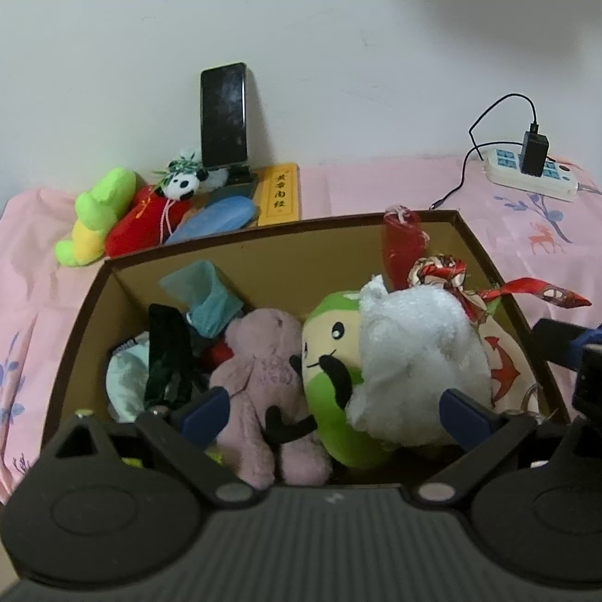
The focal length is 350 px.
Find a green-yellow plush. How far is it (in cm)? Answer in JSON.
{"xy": [103, 205], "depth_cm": 40.2}
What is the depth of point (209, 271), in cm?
28.0
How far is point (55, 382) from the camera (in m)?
0.175
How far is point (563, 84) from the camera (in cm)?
44.6
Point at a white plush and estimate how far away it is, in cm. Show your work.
Position in the image: (419, 343)
Endpoints: (360, 357), (490, 373)
Apparent size = sqrt((490 - 360)**2 + (373 - 357)**2) = 131 px
Actual size ~ 6.6 cm
Distance from the camera = focal length * actual size / apparent size = 350 * 6.6 / 131 = 17.6 cm
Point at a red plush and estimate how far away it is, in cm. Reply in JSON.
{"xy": [136, 233], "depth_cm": 41.6}
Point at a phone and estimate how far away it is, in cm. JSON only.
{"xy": [222, 84], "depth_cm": 40.8}
